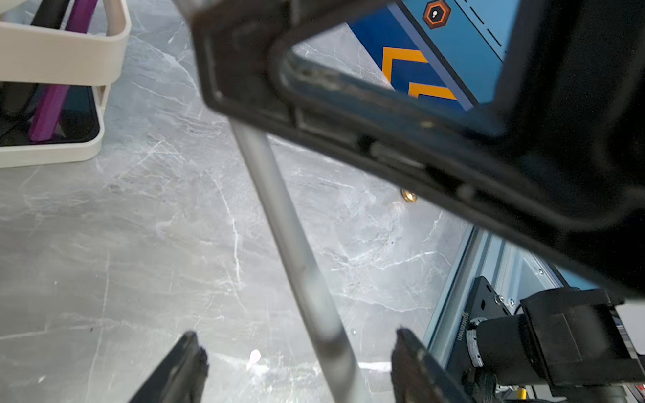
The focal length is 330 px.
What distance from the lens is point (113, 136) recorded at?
244 mm

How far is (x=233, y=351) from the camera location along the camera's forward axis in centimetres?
24.8

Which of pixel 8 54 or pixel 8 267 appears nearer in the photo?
pixel 8 54

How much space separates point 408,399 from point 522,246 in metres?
0.054

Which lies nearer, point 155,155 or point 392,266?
point 155,155

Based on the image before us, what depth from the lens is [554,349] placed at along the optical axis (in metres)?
0.324

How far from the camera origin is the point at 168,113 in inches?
11.11

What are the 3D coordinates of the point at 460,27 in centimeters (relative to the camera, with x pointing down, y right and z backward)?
(-28.2, 23.6, -55.5)

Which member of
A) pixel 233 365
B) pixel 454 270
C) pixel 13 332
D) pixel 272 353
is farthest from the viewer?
pixel 454 270

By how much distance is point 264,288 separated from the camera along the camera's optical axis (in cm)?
28.0

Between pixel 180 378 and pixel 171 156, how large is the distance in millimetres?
229

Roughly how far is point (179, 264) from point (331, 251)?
15.2cm

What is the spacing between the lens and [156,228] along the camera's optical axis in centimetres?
24.2

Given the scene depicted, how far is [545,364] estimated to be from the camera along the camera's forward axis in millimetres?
330

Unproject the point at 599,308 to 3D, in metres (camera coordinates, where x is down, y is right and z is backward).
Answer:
(0.083, 0.235, -0.311)

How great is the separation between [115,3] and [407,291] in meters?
0.365

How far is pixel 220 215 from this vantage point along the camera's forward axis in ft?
0.911

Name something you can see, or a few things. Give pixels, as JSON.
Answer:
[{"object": "toothbrush handle", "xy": [298, 260]}]
